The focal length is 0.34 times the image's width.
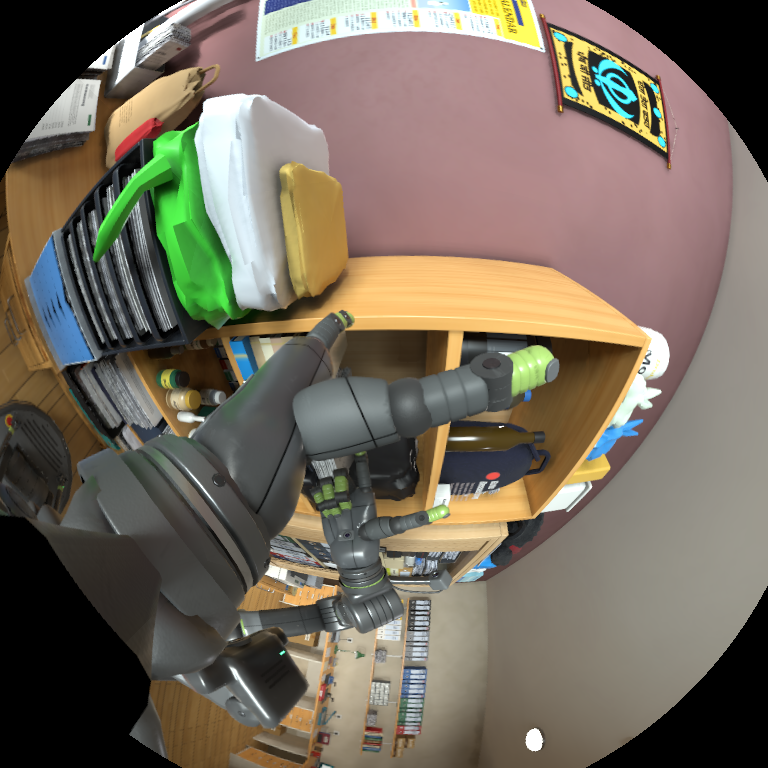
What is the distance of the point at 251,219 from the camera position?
174mm

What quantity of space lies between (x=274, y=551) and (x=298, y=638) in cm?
288.5

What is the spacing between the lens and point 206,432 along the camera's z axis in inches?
2.75

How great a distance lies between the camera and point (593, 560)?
43.20 inches

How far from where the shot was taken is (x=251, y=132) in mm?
128

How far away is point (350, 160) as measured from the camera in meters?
0.44

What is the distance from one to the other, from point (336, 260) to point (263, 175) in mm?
187

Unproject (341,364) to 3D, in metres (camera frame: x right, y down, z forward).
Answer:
(-0.128, -0.059, 0.776)

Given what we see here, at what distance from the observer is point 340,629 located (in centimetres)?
38.9

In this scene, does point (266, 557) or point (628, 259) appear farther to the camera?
point (628, 259)

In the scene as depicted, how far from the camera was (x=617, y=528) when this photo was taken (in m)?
0.98

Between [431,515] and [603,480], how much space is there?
167.3 centimetres

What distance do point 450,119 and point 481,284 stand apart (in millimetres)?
434

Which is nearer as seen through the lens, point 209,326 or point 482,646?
point 209,326

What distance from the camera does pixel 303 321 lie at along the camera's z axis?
0.29 metres

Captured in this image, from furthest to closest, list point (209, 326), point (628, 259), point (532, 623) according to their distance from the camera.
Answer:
point (532, 623) → point (628, 259) → point (209, 326)

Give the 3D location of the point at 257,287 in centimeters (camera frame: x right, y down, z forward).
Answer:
(-11.8, -9.0, 21.3)

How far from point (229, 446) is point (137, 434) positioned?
0.94 m

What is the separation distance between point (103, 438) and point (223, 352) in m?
1.03

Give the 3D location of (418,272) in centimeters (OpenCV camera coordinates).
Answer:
(6.1, -19.8, 43.4)

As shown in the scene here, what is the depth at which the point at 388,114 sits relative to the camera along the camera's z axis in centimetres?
36.1

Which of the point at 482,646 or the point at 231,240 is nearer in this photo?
the point at 231,240

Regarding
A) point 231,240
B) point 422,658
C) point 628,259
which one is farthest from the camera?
point 422,658
